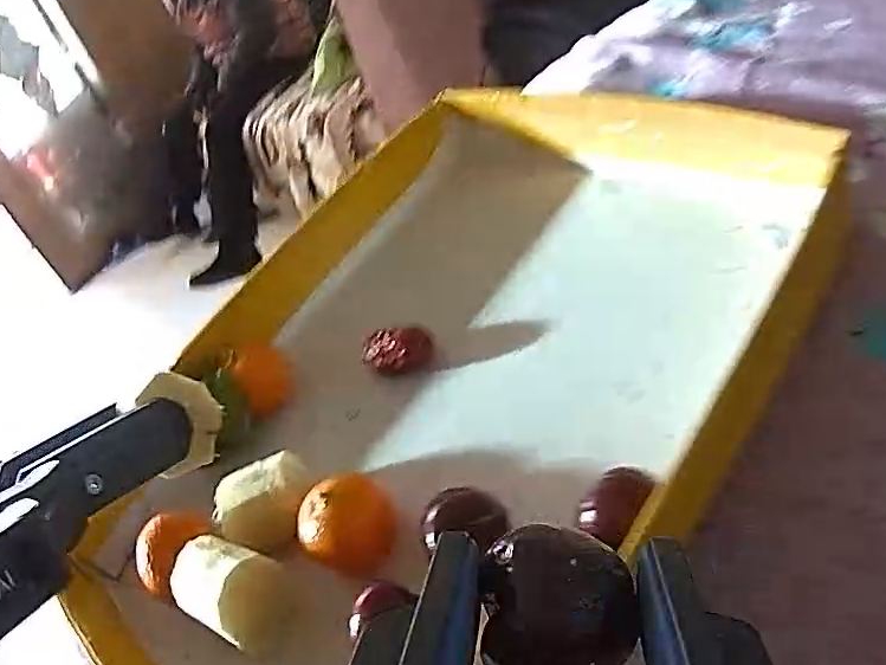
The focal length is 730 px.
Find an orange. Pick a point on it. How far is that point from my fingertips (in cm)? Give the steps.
Where the fingertips would meet: pixel (556, 569), depth ≈ 12.9 cm
Orange: pixel (347, 515), depth ≈ 23.4 cm
Forward = object depth − fingertip depth = 23.4 − 12.9 = 10.5 cm
Right of the fingertips ≈ -6.9 cm
Down from the fingertips ≈ 1.3 cm
Total distance = √(forward² + right² + down²) = √(10.5² + (-6.9)² + 1.3²) = 12.6 cm
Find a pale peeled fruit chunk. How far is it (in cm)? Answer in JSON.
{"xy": [235, 589], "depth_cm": 21.7}
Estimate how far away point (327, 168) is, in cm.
171.7
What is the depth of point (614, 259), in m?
0.313
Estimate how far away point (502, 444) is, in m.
0.266
